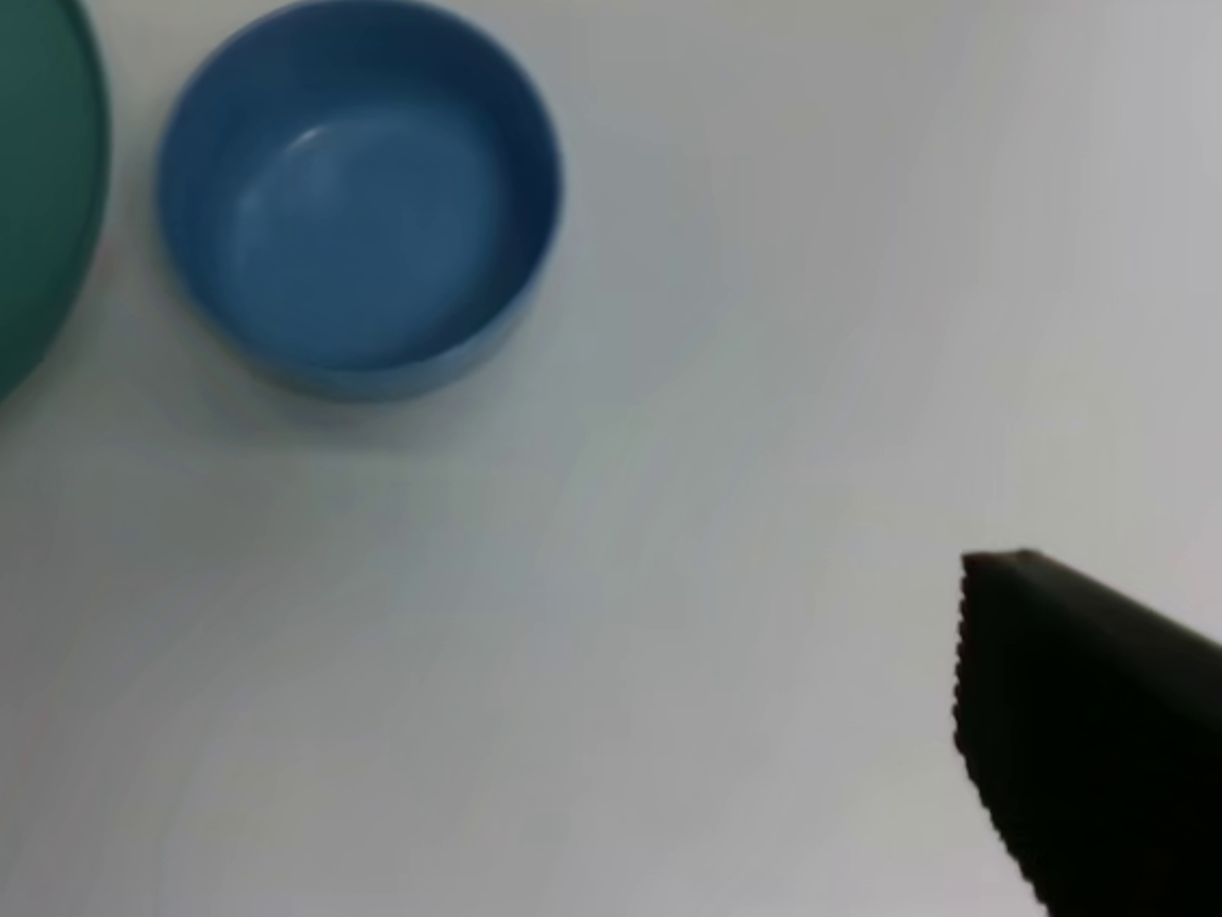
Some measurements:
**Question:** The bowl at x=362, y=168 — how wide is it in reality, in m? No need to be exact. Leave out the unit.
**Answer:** 0.12

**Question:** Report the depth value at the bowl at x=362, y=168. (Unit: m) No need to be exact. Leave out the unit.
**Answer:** 0.42

